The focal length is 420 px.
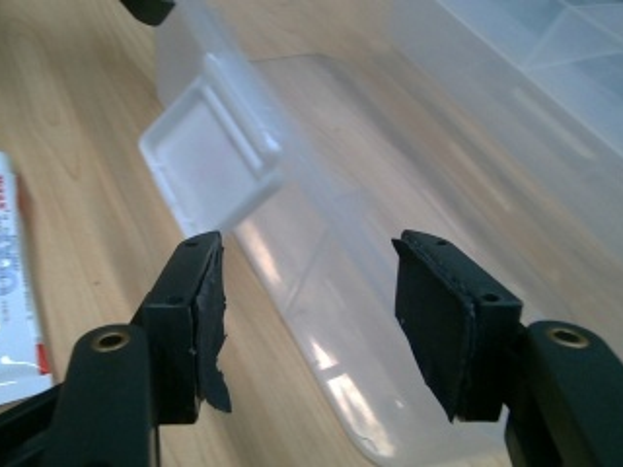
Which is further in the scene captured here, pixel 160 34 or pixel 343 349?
pixel 160 34

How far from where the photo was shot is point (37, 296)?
0.19 meters

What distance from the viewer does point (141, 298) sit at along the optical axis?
8.19 inches

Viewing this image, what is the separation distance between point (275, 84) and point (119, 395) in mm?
320

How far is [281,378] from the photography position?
20.6 centimetres

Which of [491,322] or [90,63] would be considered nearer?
[491,322]

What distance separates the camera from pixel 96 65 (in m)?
0.30

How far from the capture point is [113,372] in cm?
5.7

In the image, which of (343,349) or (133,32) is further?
(133,32)

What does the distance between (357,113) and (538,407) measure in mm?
304

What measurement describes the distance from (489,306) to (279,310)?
165mm

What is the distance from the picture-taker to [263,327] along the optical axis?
8.59 inches

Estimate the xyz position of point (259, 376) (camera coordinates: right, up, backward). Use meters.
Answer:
(-0.025, -0.069, -0.203)

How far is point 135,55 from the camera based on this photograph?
0.32 m

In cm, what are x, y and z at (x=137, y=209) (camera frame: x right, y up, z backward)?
(-10.1, 1.4, -23.7)

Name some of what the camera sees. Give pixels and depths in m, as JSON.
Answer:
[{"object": "tube", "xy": [0, 283], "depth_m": 0.178}]

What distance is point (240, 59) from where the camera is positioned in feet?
0.57

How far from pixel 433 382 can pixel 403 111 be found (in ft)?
1.02
